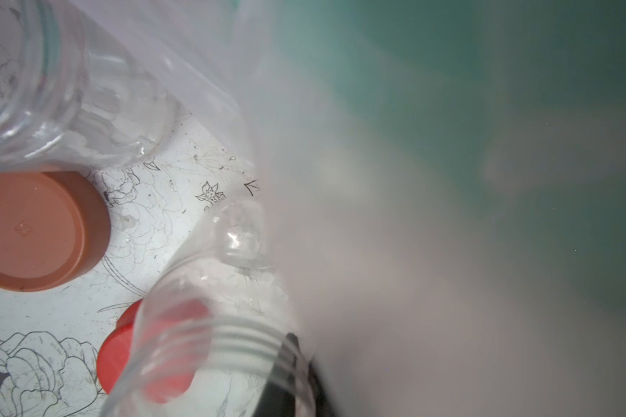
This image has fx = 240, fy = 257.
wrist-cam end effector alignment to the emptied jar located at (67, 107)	left by 8.5 centimeters, then up by 8.0 centimeters
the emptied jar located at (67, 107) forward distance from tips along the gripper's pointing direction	2.9 centimeters
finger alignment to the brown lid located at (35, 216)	left by 17.6 centimeters, then up by 1.5 centimeters
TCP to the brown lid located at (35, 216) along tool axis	7.6 centimeters
